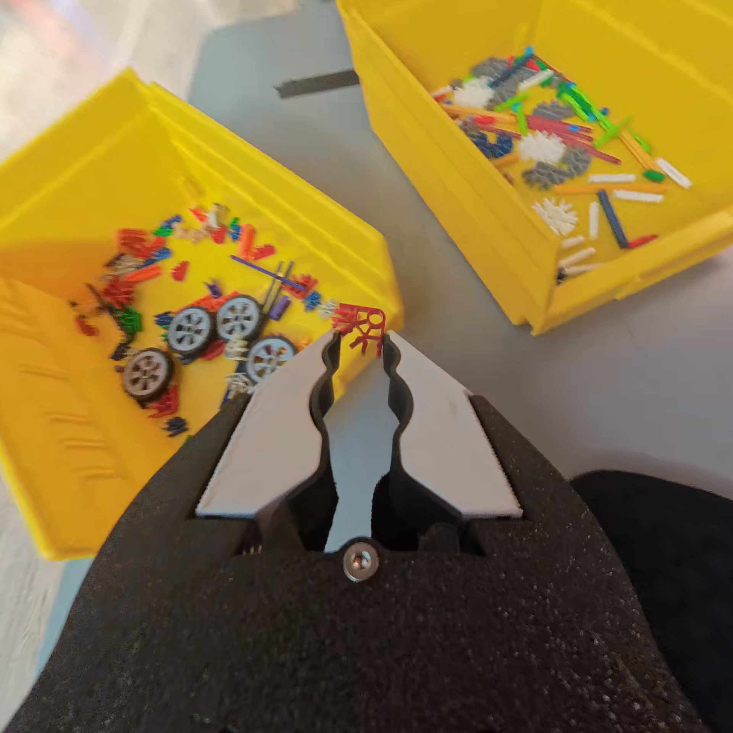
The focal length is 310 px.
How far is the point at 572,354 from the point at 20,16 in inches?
164.28

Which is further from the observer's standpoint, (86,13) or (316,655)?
(86,13)

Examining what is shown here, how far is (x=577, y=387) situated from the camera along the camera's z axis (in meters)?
0.217

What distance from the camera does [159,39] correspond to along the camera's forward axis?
71.61 inches

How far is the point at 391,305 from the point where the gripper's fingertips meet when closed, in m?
0.057

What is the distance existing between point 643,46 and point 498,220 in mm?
226

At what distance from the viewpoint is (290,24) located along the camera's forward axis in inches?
16.37

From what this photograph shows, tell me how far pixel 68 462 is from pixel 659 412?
1.194 ft

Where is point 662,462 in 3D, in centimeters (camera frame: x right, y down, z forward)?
(18.8, 6.1, 19.5)

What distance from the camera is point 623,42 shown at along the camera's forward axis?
25.2 cm

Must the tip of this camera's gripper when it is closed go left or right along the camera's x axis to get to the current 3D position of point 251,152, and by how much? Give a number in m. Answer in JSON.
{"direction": "left", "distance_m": 0.074}

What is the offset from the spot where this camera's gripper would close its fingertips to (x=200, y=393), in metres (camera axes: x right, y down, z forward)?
(-0.140, 0.037, 0.106)

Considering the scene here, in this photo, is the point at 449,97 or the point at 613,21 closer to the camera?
the point at 613,21

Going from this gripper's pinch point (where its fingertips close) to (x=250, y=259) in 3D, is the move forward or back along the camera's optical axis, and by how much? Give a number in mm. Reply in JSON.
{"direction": "forward", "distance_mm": 144}

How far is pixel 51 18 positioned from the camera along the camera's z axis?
6.993 feet

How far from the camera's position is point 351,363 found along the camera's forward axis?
0.200 metres

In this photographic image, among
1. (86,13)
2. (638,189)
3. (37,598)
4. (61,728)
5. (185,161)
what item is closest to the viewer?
(61,728)

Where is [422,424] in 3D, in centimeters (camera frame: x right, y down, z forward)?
(1.5, 1.6, 8.5)

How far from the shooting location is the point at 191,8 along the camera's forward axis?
1.876 m

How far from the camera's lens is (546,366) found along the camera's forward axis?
0.740 ft

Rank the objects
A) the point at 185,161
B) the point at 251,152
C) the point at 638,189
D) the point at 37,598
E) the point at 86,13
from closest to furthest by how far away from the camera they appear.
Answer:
the point at 251,152, the point at 638,189, the point at 185,161, the point at 37,598, the point at 86,13

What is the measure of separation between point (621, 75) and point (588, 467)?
32.8 cm

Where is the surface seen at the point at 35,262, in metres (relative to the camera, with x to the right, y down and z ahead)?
(-0.296, -0.093, 0.275)

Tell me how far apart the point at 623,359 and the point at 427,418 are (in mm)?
212

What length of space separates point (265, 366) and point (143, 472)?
0.348 ft

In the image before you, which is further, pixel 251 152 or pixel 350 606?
pixel 251 152

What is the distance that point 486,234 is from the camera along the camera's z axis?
0.204 m
